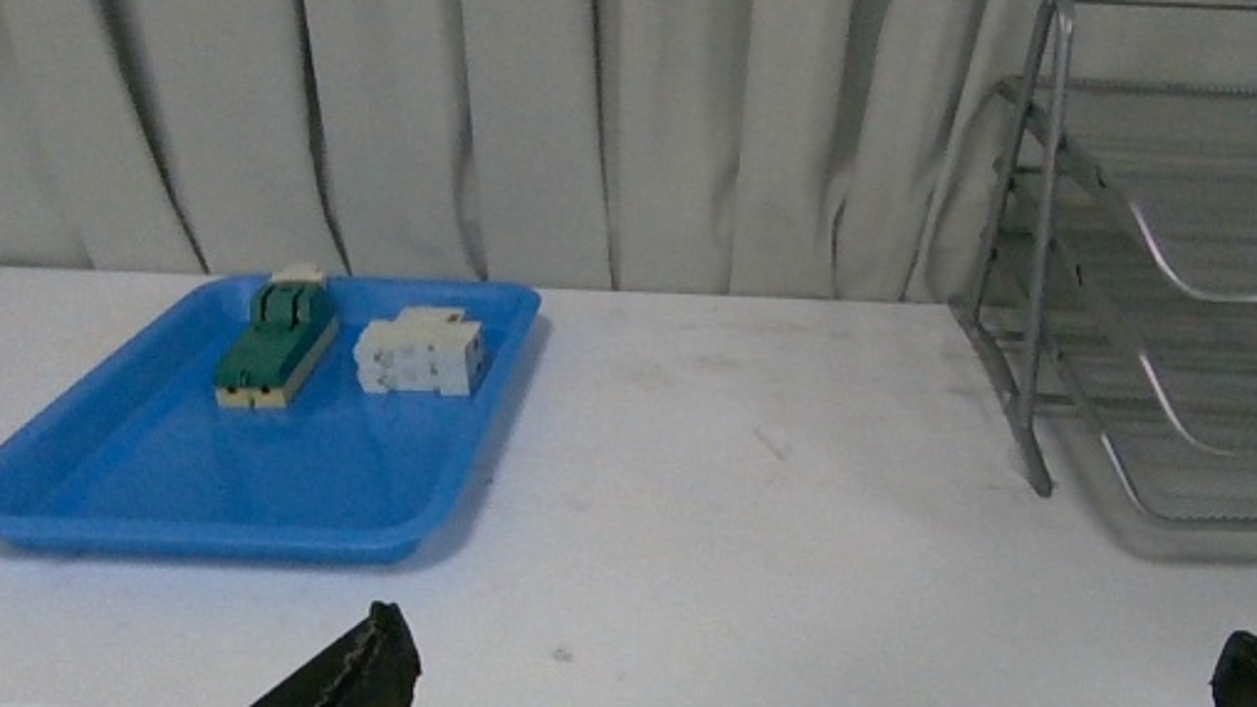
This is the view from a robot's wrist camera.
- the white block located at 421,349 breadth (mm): 84
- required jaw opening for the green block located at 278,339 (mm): 49
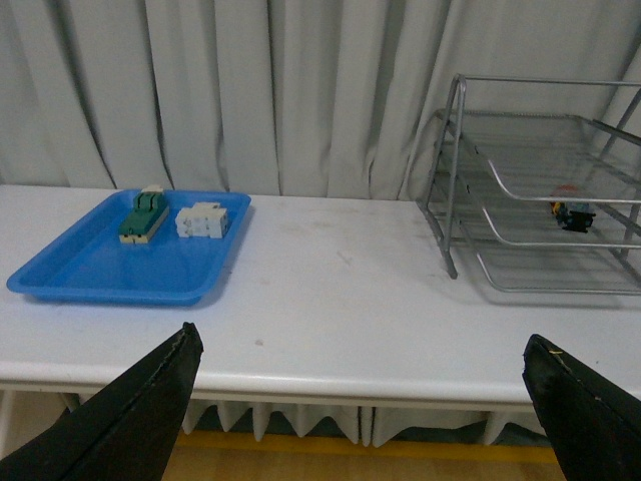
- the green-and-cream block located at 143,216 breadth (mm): 52
